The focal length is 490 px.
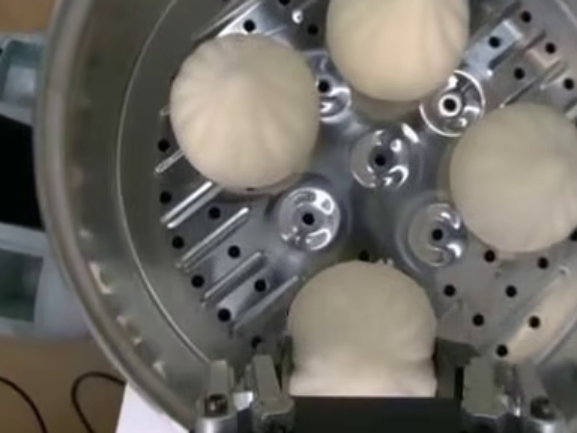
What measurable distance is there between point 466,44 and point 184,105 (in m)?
0.160

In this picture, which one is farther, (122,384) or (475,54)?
(122,384)

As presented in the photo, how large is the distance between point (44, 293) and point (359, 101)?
2.780ft

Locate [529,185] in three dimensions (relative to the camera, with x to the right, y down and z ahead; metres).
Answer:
(0.115, -0.015, 0.224)

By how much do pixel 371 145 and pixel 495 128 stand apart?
0.066 m

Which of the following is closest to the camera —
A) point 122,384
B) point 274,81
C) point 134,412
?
point 274,81

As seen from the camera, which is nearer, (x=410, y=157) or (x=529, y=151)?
(x=529, y=151)

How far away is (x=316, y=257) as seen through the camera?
0.878ft

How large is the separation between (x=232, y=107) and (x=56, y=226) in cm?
8.8

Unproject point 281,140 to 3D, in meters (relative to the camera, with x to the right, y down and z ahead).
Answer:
(-0.002, -0.036, 0.236)

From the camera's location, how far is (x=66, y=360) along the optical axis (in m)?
1.178

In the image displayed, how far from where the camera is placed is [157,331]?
0.783 ft

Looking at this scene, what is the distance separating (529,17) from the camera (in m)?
0.274

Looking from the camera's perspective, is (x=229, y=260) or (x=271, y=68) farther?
(x=229, y=260)

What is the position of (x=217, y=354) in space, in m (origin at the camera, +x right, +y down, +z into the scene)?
(-0.037, 0.073, 0.263)

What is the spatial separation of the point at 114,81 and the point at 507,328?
24.4 cm

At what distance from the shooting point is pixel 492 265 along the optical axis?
265mm

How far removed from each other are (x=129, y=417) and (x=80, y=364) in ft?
2.839

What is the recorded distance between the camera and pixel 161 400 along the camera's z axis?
0.193 m

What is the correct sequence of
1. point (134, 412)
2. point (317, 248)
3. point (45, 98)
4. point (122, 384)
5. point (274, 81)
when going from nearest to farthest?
point (45, 98) → point (274, 81) → point (317, 248) → point (134, 412) → point (122, 384)

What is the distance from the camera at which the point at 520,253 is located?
26.5 cm

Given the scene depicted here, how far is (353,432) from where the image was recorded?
0.143 metres

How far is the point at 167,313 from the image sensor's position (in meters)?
0.264
